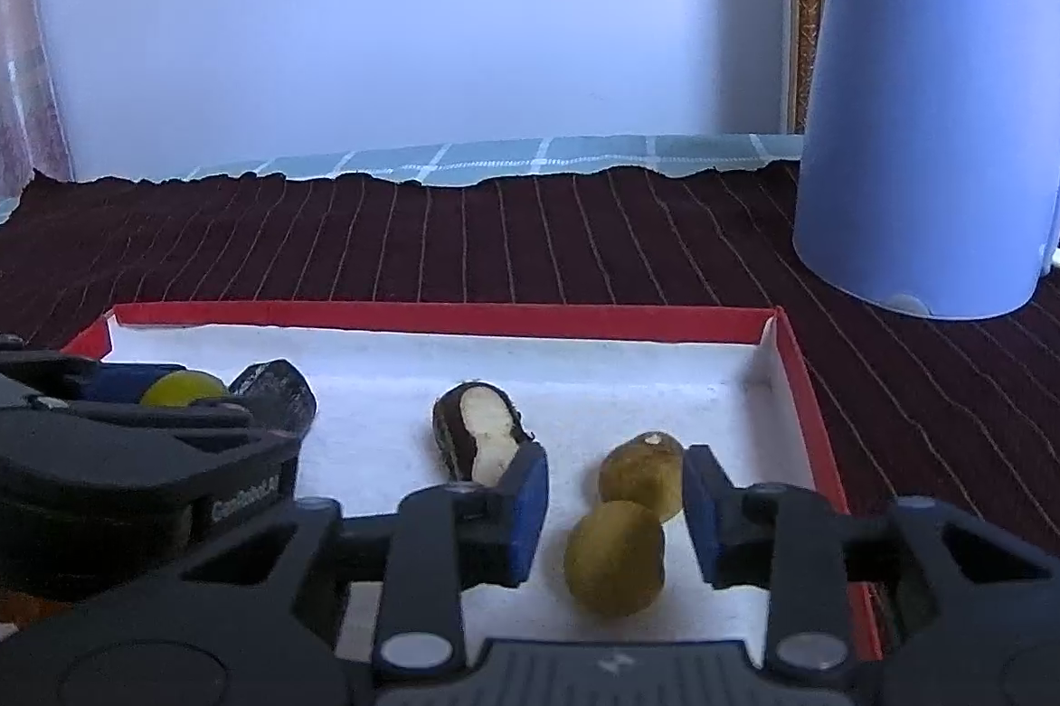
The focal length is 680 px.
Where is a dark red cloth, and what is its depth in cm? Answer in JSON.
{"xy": [1052, 415], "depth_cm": 23.4}
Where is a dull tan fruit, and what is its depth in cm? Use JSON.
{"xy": [615, 550], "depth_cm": 16.1}
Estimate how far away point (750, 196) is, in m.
0.440
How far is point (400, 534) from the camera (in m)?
0.079
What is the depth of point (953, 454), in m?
0.222
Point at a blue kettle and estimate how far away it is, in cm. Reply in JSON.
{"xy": [941, 170], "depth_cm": 28.3}
